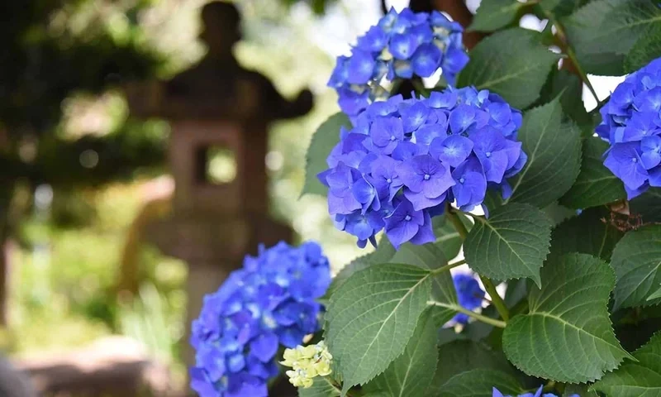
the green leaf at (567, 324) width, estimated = 92 millimeters.
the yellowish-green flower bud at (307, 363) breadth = 36 millimeters.
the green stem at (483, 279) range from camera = 828 millimeters.
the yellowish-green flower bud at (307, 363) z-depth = 786 millimeters.
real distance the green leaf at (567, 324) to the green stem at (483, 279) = 74 millimeters.
